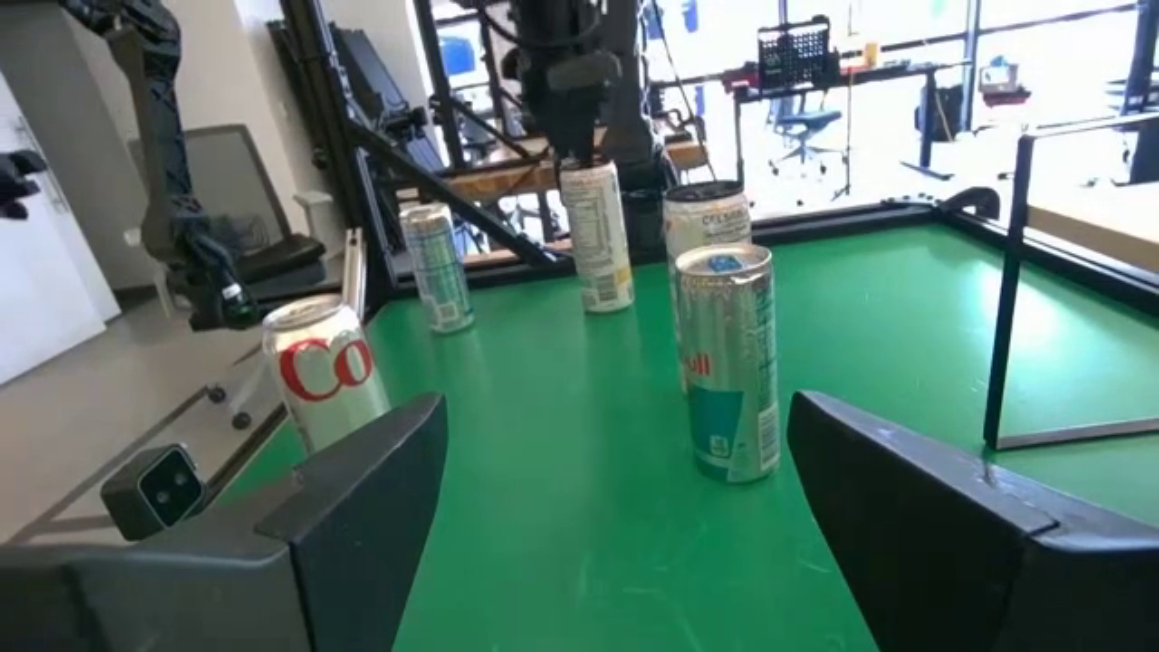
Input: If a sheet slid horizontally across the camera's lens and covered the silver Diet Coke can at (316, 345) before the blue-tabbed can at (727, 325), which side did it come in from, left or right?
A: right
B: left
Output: B: left
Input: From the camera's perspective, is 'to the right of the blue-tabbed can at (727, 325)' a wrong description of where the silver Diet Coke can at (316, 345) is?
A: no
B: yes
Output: B: yes
